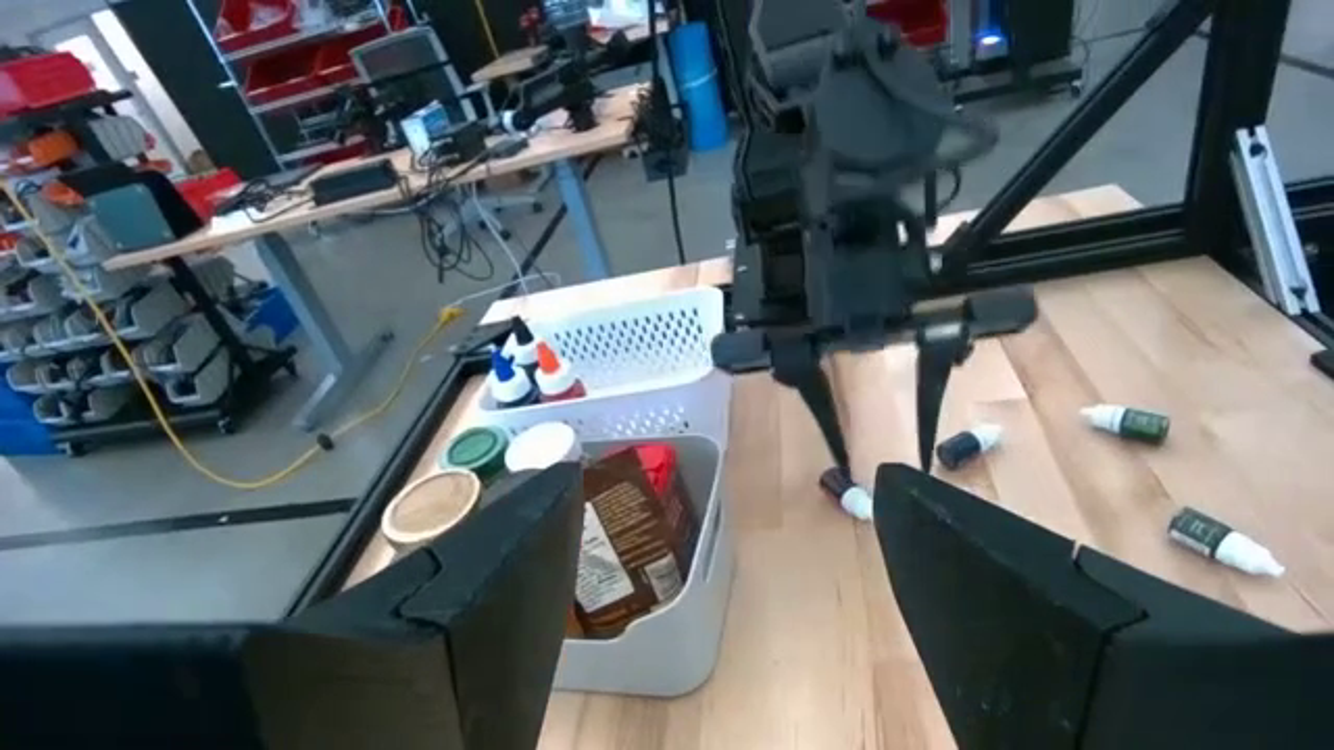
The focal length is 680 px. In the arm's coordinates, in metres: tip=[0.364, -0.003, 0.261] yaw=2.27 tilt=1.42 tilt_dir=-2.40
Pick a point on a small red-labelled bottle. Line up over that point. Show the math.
Small red-labelled bottle: pixel (557, 382)
Going straight down, the gripper lands: below the image
Error right in the image ≈ -0.136 m
Error up in the image ≈ 0.354 m
Image right, in the arm's axes = (cos(yaw), sin(yaw)) = (cos(2.27), sin(2.27)) = (-0.644, 0.765)
Image up, in the arm's axes = (-sin(yaw), cos(yaw)) = (-0.765, -0.644)
Move = error right × image right + error up × image up = -0.136 × (-0.644, 0.765) + 0.354 × (-0.765, -0.644) = (-0.183, -0.332) m
Target = tip + move = (0.364, -0.003) + (-0.183, -0.332) = (0.181, -0.335) m
Distance to move = √((-0.183)² + (-0.332)²) = 0.379 m
Lined up before moving (within 0.02 m)? 0.379 ≥ 0.02, so no
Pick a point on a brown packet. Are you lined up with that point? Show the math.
Brown packet: pixel (636, 548)
Going straight down, the gripper lands: below the image
Error right in the image ≈ -0.075 m
Error up in the image ≈ 0.195 m
Image right, in the arm's axes = (cos(yaw), sin(yaw)) = (cos(2.27), sin(2.27)) = (-0.644, 0.765)
Image up, in the arm's axes = (-sin(yaw), cos(yaw)) = (-0.765, -0.644)
Move = error right × image right + error up × image up = -0.075 × (-0.644, 0.765) + 0.195 × (-0.765, -0.644) = (-0.101, -0.183) m
Target = tip + move = (0.364, -0.003) + (-0.101, -0.183) = (0.263, -0.186) m
Distance to move = √((-0.101)² + (-0.183)²) = 0.209 m
Lined up (within 0.02 m)? 0.209 ≥ 0.02, so no
